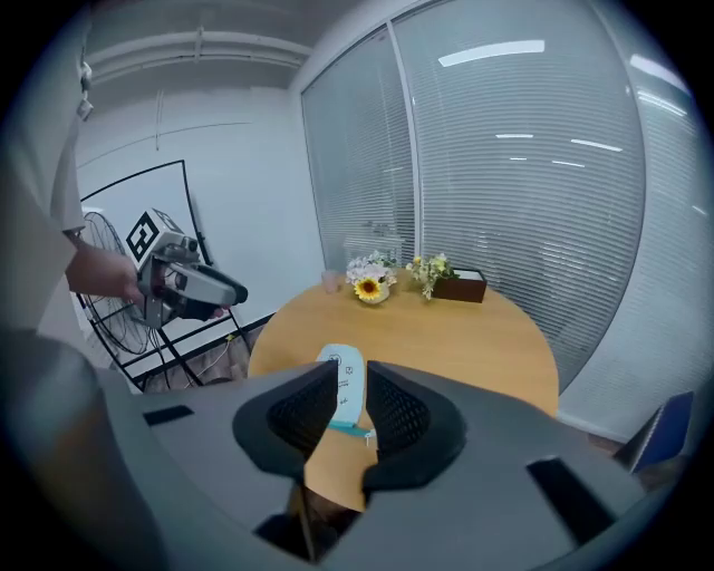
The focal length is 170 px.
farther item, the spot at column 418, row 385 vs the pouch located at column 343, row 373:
The pouch located at column 343, row 373
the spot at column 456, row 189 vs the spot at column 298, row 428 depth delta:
64.2 cm
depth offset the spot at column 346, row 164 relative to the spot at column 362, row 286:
54.7 cm
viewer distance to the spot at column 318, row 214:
169.7 cm
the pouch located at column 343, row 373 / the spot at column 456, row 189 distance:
93.7 cm
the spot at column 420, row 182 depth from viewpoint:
82.9 cm
